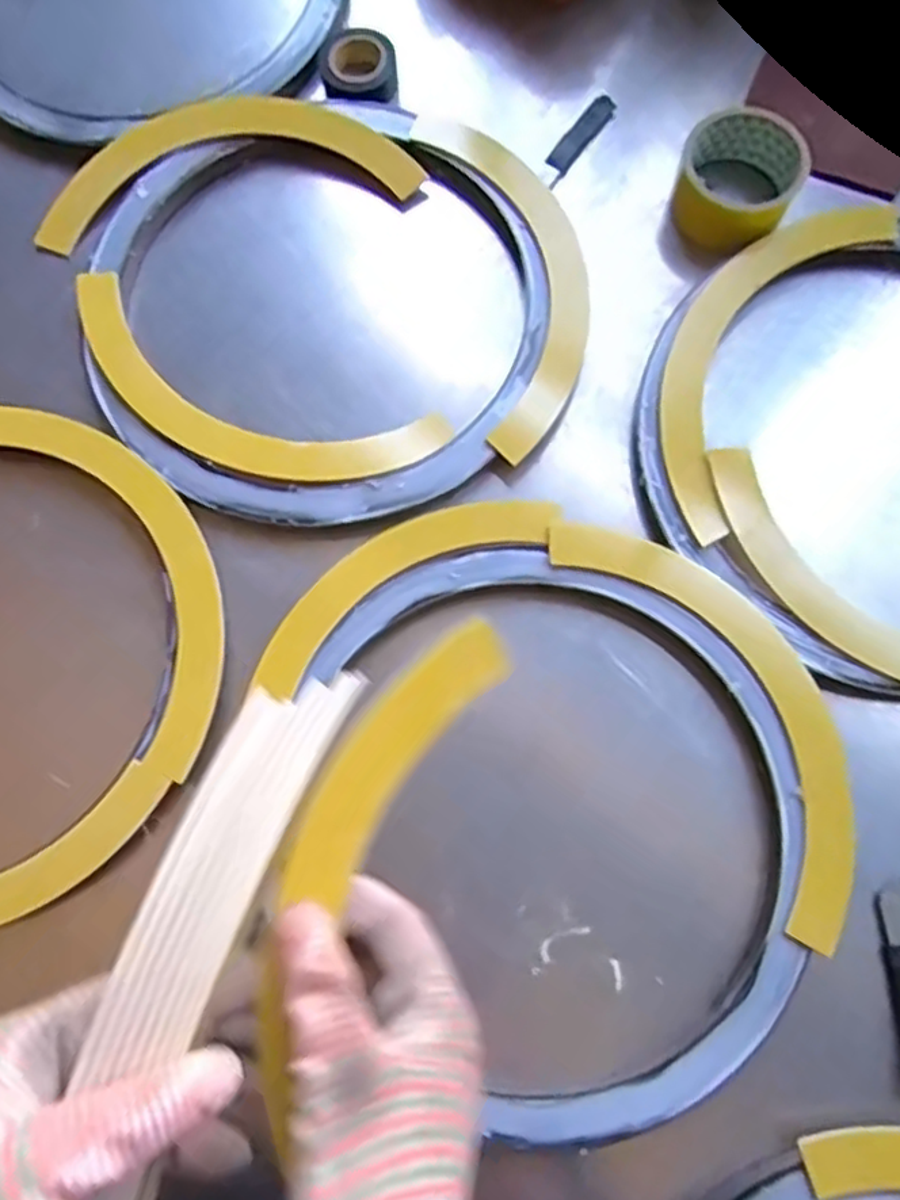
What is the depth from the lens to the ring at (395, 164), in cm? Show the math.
Edges: (34, 240), (579, 243)
Physical span across the line of sight ≈ 38.8 cm
Span in the image = sqrt((579 - 34)^2 + (243 - 240)^2) = 545 px
Focal length ≈ 810 px
Depth = focal length * physical span / span in the image = 810 * 38.8 / 545 = 57.7 cm
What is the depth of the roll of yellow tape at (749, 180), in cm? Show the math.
Edges: (736, 106), (736, 251)
Physical span across the line of sight ≈ 10.5 cm
Span in the image = 251 - 106 = 145 px
Depth = focal length * physical span / span in the image = 810 * 10.5 / 145 = 58.7 cm
